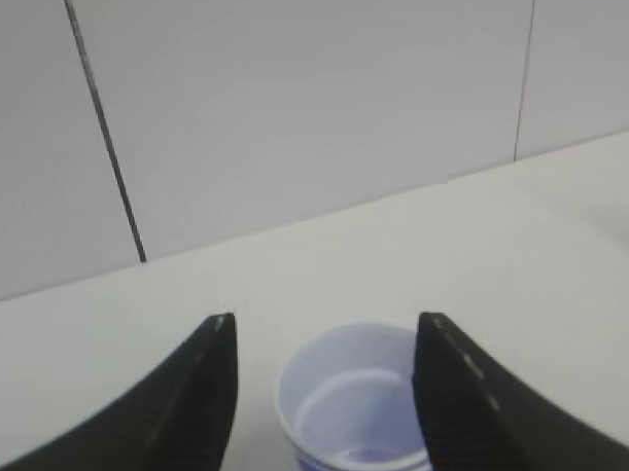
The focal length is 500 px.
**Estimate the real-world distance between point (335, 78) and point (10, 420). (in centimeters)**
33.4 centimeters.

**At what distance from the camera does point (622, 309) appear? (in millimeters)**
347 millimeters.

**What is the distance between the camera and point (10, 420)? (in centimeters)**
30.6 centimeters.

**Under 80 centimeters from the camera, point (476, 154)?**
Yes.

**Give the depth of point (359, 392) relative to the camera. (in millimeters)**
226 millimeters.

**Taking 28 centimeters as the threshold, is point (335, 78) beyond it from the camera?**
Yes.

